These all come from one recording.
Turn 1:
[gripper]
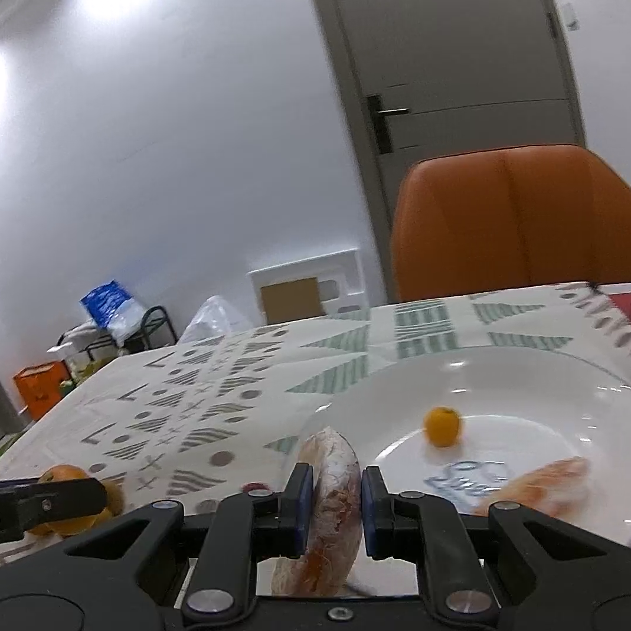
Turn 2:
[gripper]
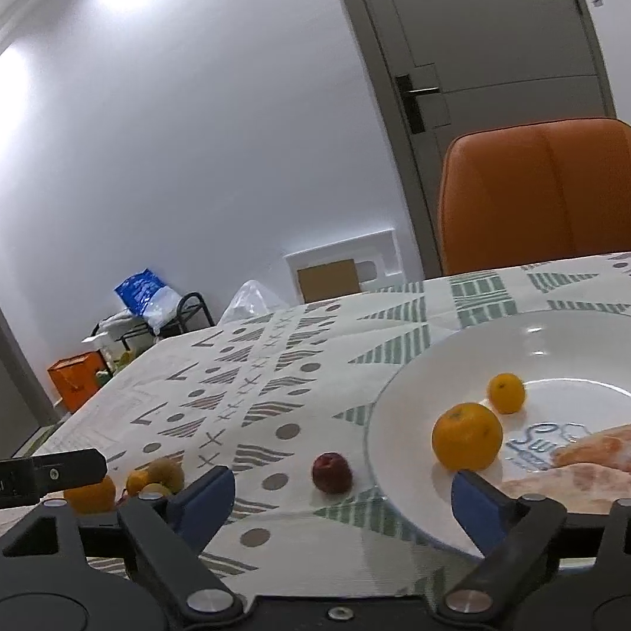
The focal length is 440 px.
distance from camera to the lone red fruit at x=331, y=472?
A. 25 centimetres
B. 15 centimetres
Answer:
A
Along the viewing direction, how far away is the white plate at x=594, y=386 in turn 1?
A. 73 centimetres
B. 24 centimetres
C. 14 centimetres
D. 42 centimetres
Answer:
B
